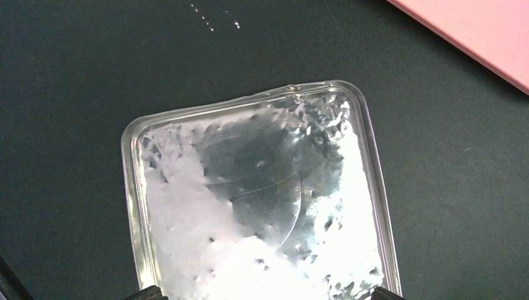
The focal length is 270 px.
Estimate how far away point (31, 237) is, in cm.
22.3
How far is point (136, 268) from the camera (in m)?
0.21
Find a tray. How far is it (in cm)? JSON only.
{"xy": [259, 215], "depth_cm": 20.3}
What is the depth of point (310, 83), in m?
0.20
